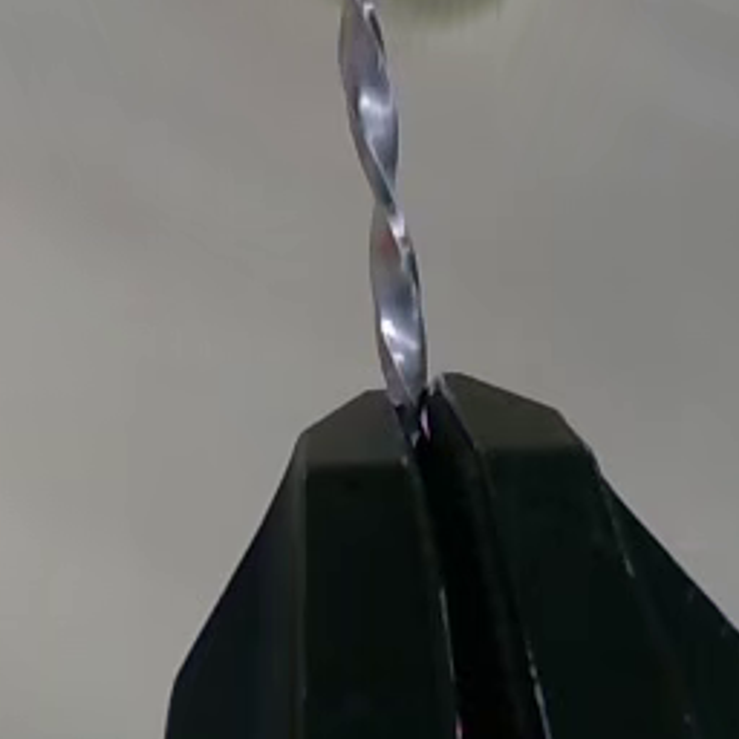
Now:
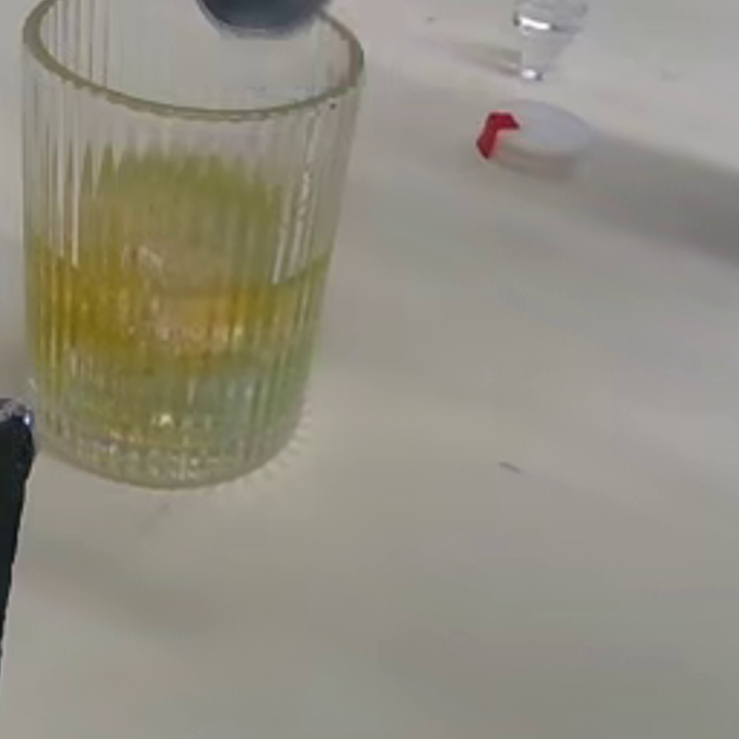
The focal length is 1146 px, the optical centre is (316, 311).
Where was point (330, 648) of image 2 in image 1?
[541, 158]
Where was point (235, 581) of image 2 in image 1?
[463, 103]
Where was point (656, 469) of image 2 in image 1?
out of view
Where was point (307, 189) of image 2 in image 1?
out of view
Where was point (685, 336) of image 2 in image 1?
out of view
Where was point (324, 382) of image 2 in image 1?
out of view
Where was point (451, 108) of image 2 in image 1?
out of view
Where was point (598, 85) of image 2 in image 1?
out of view
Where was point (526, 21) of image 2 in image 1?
out of view
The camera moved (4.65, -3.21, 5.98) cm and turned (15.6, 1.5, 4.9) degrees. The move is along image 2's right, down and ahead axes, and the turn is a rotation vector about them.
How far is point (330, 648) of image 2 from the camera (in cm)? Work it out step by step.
Match in image 1: (541, 158)
Lens distortion: small
With the camera's turn undone = (541, 158) rotated by (-15.6, -1.5, -4.9) degrees = (509, 454)
Shift in y = 454 - 648 = -194 px
Pixels from centre = 454 - 311 = 143 px
Depth = (focal length · move down - pixels from centre · move ahead) / shift = (1146 · (-3.21) - 143 · 5.98) / (-194) = (-3678.66 - 855.14) / (-194) = -4533.8 / (-194) = 23.4 cm
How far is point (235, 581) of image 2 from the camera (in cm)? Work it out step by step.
Match in image 1: (463, 103)
Lens distortion: small
With the camera's turn undone = (463, 103) rotated by (-15.6, -1.5, -4.9) degrees = (426, 407)
Shift in x = 426 - 235 = 191 px
Pixels from centre = 426 - 316 = 110 px
Depth = (focal length · move right - pixels from centre · move ahead) / shift = (1146 · 4.65 - 110 · 5.98) / 191 = (5328.9 - 657.8) / 191 = 4671.1 / 191 = 24.5 cm
